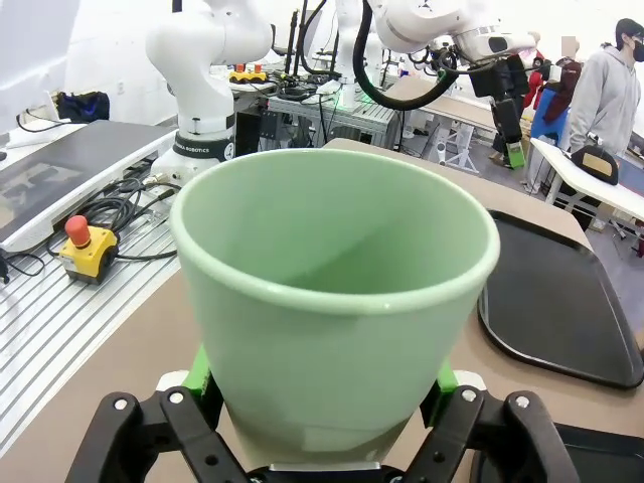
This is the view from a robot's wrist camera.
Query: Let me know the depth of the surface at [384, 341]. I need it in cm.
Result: 6cm
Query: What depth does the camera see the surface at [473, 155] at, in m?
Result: 3.49m
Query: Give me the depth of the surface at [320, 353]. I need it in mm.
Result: 64mm
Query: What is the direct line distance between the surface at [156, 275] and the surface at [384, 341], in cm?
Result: 57cm
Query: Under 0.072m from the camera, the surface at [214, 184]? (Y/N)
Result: N
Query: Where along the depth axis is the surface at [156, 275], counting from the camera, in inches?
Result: 22in
